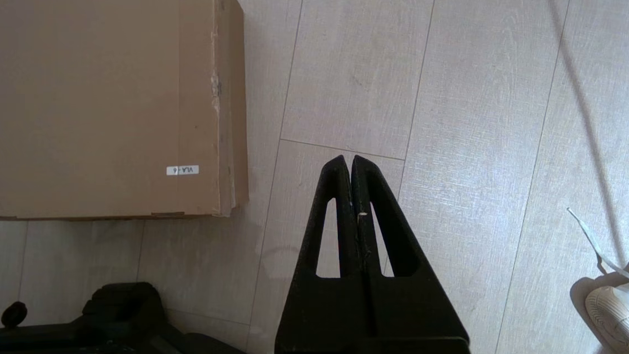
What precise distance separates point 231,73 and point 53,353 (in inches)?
15.08

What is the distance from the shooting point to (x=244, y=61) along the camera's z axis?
0.56m

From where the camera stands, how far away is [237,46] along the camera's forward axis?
52.5 centimetres

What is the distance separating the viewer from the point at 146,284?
0.61m

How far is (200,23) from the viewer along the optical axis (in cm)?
43.9

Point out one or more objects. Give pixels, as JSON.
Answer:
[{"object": "shoebox", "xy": [90, 98]}, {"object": "white sneaker", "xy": [627, 317]}]

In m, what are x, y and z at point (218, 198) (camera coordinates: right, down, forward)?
(-0.119, 0.027, 0.442)

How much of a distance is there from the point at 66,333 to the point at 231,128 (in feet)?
1.00

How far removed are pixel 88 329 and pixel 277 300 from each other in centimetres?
28.8

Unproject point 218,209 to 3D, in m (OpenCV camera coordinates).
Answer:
(-0.117, 0.040, 0.440)

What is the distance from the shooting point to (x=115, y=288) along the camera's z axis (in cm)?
56.9

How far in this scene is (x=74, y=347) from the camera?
1.214 ft

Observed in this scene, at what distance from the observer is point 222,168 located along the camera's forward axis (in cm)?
45.7

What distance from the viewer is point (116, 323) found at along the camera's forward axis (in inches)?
17.04
